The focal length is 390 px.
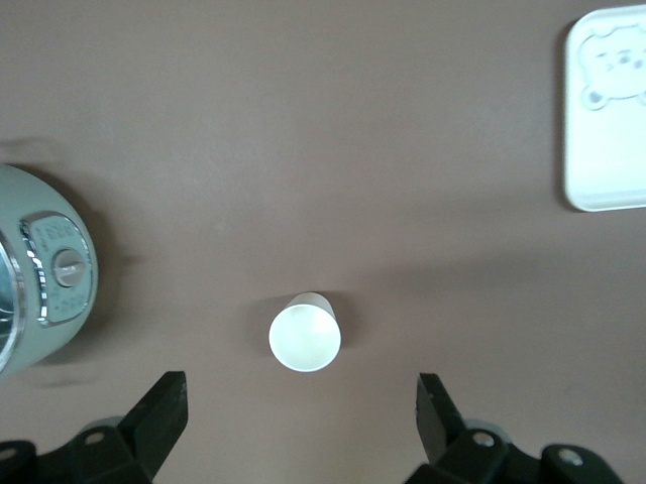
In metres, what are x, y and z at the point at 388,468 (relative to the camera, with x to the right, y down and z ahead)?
(0.085, 0.306, 0.535)

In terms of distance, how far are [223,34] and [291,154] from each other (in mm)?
157

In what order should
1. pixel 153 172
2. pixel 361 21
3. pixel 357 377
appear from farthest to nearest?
pixel 357 377 → pixel 153 172 → pixel 361 21

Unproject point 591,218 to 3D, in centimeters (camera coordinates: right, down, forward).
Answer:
(32.5, -3.4, 47.4)

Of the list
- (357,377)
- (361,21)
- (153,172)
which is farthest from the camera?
(357,377)

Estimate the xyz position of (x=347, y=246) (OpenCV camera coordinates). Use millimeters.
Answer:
(27, 0, 488)

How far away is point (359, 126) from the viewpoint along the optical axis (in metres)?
0.464

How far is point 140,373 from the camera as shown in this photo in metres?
0.522

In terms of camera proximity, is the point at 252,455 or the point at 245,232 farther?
the point at 252,455

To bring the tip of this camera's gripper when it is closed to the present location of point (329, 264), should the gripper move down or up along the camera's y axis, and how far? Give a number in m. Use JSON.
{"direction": "up", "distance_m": 0.039}

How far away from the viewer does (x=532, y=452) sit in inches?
20.68

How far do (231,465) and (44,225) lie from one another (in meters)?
0.389

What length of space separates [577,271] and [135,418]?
52.4 cm

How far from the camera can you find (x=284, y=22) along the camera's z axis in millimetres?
447

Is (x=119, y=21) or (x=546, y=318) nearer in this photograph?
(x=119, y=21)

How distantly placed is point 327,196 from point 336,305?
0.454ft

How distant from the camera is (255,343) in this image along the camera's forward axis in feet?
1.677

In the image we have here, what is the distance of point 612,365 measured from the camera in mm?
504

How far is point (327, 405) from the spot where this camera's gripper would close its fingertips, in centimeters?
38.9

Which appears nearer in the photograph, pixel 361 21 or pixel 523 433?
pixel 361 21

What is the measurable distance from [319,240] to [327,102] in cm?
16.5

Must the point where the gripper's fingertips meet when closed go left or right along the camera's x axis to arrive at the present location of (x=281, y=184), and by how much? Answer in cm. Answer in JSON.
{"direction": "left", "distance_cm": 4.5}

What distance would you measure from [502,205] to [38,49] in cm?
58.2

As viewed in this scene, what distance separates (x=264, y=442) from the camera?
533mm

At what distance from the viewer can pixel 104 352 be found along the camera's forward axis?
1.700 ft

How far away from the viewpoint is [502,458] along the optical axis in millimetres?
97

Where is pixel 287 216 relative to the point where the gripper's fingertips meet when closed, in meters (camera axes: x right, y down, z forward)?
(-0.038, -0.099, 0.319)
